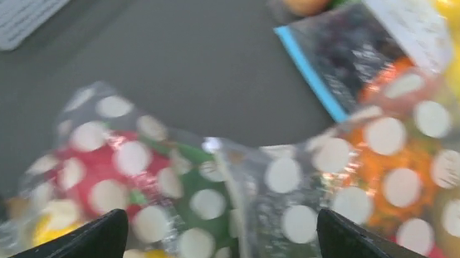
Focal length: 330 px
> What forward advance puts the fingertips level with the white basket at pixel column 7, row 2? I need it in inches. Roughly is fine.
Approx. 14in.
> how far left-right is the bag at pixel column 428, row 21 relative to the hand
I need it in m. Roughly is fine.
Right by 0.19m.
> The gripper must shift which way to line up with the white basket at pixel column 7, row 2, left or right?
Left.
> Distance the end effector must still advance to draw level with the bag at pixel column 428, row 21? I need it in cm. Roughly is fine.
Approx. 22cm.
